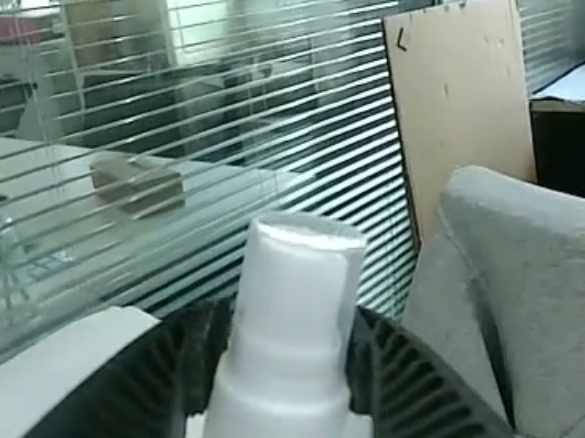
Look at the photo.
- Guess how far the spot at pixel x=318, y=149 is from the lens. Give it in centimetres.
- 111.9 cm
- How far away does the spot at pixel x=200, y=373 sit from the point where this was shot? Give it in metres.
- 0.119 m
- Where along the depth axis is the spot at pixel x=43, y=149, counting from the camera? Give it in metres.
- 0.783 m
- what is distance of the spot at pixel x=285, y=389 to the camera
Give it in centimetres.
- 12.4 cm
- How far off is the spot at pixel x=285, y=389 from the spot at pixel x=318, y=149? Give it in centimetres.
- 100.6 cm
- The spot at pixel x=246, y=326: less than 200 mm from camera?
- yes
